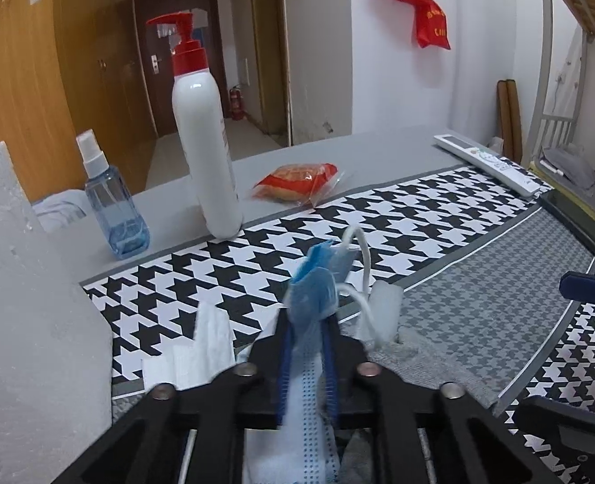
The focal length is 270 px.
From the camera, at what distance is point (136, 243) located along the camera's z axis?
9.33 inches

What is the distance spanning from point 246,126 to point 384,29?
2.239 metres

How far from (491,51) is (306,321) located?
218.1 centimetres

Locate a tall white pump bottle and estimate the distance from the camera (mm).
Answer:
[206, 157], 193 mm

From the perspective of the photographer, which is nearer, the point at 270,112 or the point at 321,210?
the point at 321,210

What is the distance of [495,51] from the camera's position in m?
1.186

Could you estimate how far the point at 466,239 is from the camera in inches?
8.71

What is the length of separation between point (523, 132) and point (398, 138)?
2.134 m

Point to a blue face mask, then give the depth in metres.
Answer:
(310,292), 0.095 metres

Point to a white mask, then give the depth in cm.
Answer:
(209, 345), 15.7 cm

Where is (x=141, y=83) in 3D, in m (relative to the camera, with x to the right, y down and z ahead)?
(-1.871, -1.881, 2.474)

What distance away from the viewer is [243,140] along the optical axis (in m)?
2.607

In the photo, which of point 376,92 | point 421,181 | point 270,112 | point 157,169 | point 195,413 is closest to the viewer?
point 195,413

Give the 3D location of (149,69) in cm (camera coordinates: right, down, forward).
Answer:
(-184.3, -212.5, 252.4)

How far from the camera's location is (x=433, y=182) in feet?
0.984

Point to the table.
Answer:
(348, 153)

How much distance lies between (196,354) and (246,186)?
8.32 inches

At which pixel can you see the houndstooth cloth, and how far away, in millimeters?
(392, 225), 243 millimeters

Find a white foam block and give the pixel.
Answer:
(13, 292)

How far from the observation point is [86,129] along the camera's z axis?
940 millimetres

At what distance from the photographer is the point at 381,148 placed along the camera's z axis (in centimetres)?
38.0

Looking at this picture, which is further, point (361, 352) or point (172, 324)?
point (172, 324)

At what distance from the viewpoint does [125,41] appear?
1.709 meters
